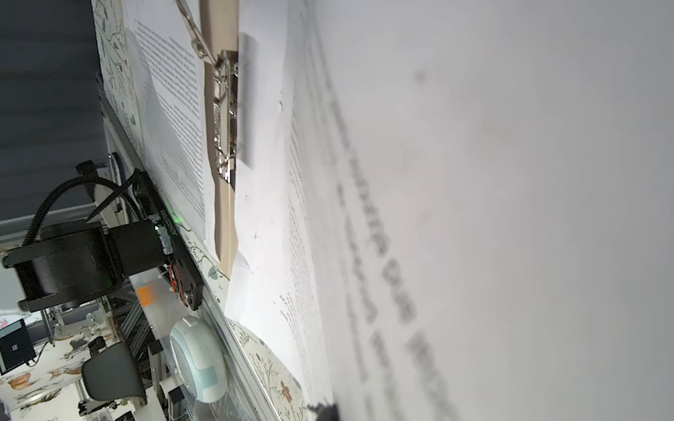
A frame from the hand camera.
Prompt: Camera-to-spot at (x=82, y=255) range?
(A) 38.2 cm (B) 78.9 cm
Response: (A)

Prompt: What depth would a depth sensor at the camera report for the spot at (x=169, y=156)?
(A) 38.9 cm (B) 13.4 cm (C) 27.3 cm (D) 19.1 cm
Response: (A)

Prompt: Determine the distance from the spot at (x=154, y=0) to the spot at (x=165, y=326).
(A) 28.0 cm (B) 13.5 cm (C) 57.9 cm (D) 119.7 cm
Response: (C)

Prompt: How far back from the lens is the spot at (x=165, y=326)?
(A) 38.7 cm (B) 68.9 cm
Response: (B)

